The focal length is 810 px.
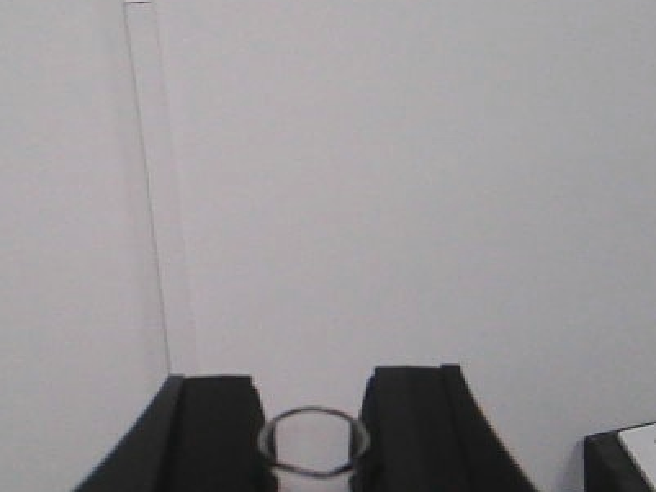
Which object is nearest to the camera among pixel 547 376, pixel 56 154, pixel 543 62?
pixel 56 154

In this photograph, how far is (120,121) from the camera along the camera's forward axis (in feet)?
2.407

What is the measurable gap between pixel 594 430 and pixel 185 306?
1.635ft

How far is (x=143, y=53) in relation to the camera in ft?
2.394

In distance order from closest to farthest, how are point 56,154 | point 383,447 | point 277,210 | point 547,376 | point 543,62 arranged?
point 383,447, point 56,154, point 277,210, point 543,62, point 547,376

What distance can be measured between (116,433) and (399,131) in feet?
1.335

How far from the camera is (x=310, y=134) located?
2.592 ft

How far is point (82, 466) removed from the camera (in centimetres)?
77.5

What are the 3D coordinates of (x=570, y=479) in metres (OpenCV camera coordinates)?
(0.278, 0.269, 0.947)

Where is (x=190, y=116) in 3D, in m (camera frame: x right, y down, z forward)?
(-0.129, -0.121, 0.752)

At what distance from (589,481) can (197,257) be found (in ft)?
1.709

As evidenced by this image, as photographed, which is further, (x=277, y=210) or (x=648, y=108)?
(x=648, y=108)

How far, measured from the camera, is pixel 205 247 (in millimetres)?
776

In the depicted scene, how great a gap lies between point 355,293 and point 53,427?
31.9 centimetres

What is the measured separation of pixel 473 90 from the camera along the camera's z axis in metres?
0.835

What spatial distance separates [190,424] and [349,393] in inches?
29.66

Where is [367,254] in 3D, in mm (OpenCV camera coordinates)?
(40, 9, 827)

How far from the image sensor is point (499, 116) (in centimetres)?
84.8

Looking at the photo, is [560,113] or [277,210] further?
[560,113]

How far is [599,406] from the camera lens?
3.090ft

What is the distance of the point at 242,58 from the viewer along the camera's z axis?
29.87 inches

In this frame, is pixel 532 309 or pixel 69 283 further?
pixel 532 309

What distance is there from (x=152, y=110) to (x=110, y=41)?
0.071m
